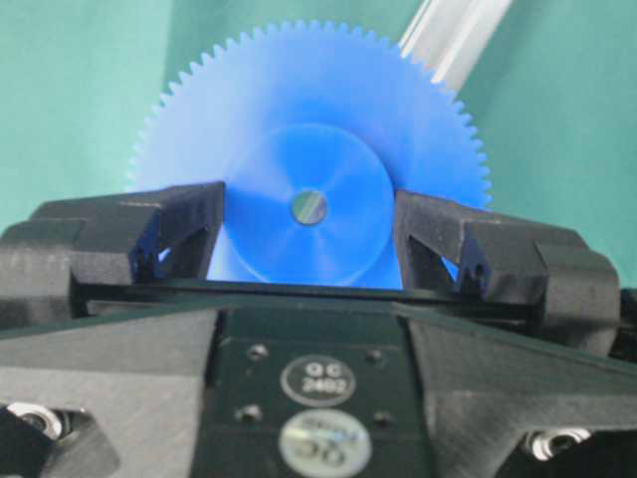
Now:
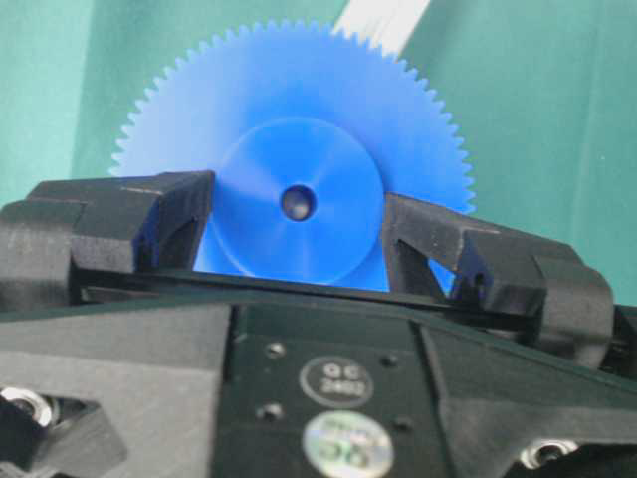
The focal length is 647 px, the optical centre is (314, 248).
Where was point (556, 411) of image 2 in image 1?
moved
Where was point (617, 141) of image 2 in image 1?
out of view
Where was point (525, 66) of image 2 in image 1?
[619, 84]
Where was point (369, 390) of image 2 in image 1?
moved
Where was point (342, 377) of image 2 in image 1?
moved
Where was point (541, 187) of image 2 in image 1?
[619, 205]
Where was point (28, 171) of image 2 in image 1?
[121, 157]
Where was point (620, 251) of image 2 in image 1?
out of view
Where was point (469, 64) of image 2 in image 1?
[563, 78]
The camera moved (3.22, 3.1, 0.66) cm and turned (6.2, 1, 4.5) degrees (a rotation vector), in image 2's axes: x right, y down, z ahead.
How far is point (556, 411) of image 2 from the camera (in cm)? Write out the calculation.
Match in image 1: it moved, so can't triangulate
Estimated depth ≈ 8.6 cm
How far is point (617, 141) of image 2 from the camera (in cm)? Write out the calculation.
Match in image 1: out of view, so can't triangulate
Estimated depth ≈ 31.1 cm
